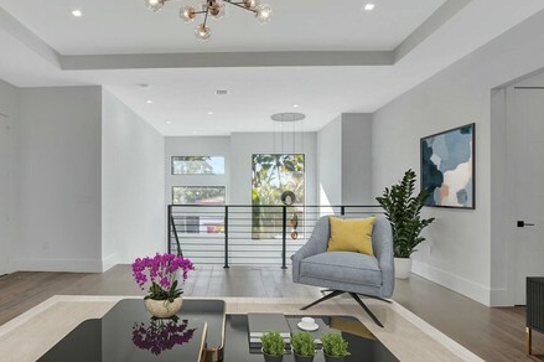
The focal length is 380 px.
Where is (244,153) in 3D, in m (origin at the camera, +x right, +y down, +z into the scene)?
(-0.71, -0.68, 9.37)

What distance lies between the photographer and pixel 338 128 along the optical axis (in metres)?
7.65

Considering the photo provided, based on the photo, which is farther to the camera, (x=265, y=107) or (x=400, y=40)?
(x=265, y=107)

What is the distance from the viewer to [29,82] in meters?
4.84

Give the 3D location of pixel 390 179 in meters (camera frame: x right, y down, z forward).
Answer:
(1.94, -0.02, 6.58)

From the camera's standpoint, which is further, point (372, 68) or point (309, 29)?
point (372, 68)

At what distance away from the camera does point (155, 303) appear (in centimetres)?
211

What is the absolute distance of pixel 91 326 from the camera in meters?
1.96

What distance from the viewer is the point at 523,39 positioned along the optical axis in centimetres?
373

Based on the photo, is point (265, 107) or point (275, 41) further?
point (265, 107)

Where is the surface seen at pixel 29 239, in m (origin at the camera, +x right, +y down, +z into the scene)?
(-3.48, 0.84, 4.94)

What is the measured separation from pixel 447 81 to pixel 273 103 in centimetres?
260

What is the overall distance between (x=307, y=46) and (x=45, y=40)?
9.79 ft

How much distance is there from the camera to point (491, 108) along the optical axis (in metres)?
4.15

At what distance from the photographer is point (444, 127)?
4991mm

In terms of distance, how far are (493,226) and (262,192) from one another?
585cm

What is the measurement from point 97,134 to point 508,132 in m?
4.93

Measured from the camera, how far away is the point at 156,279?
215 cm

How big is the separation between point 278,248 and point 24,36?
7322mm

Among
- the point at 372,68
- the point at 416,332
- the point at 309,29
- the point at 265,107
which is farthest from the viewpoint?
the point at 265,107

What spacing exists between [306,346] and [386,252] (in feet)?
6.56

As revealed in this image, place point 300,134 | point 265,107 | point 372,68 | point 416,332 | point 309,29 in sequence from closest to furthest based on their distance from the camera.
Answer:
point 416,332 → point 309,29 → point 372,68 → point 265,107 → point 300,134

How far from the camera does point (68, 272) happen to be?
16.2ft
